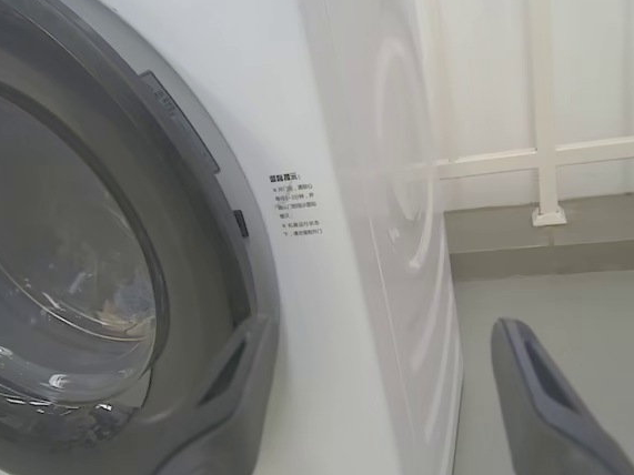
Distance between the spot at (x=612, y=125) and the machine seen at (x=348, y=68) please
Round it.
approximately 39 in
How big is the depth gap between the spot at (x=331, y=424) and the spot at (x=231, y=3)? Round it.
approximately 4 in
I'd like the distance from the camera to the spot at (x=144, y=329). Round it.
approximately 20 in
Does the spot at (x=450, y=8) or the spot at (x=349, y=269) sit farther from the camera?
the spot at (x=450, y=8)
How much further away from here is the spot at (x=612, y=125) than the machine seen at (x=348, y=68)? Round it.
approximately 30 in
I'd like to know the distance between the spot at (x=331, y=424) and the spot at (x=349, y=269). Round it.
approximately 6 in
